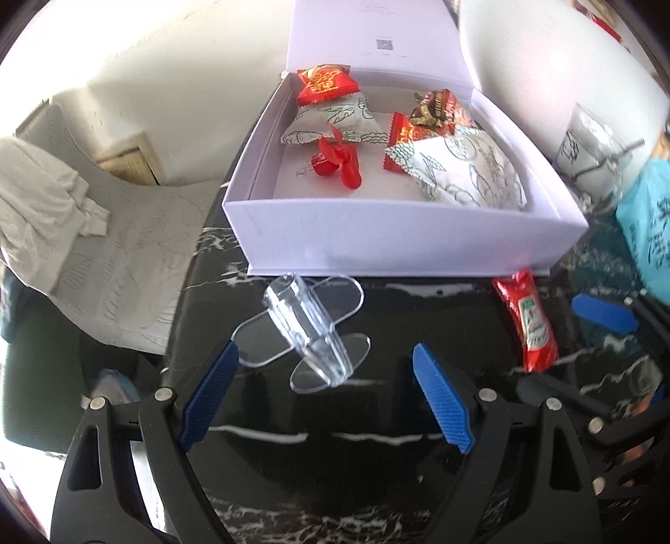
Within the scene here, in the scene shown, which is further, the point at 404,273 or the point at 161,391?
the point at 404,273

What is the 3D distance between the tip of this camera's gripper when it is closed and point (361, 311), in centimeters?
2.6

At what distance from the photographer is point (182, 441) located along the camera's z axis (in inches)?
2.03

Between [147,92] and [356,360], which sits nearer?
[356,360]

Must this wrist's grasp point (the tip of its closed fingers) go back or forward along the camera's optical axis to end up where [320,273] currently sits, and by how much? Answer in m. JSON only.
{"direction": "forward", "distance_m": 0.022}

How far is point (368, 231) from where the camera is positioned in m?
0.120

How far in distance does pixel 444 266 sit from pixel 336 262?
66mm

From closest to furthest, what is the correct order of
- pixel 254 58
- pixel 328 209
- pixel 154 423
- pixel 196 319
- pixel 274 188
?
1. pixel 154 423
2. pixel 328 209
3. pixel 196 319
4. pixel 274 188
5. pixel 254 58

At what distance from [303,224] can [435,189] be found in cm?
9.8

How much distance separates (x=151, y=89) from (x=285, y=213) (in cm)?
67.6

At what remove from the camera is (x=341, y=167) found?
0.180 meters

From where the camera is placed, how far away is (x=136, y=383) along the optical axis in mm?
595

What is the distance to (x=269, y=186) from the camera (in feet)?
0.576

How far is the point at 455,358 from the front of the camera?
0.125 m

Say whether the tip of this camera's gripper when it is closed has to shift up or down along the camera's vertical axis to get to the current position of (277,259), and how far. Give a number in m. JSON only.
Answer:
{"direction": "up", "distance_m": 0.040}

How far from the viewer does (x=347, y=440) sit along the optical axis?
10.7cm

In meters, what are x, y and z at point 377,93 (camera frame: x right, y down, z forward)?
(0.058, -0.201, 0.241)

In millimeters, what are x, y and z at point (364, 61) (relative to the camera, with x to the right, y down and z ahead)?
(42, -231, 216)

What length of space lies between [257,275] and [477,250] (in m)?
0.133

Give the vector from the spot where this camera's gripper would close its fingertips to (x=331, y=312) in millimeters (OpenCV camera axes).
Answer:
(2, -10, 11)

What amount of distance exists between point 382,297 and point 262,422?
9.6cm

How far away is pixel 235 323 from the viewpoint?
0.141 metres

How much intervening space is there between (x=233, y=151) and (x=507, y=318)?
0.699 m

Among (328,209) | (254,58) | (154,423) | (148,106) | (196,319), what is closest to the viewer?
(154,423)

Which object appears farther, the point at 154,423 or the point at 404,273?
the point at 404,273

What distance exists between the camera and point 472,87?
21.3cm

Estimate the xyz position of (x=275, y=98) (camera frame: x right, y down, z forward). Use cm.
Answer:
(-4.4, -14.4, 18.1)
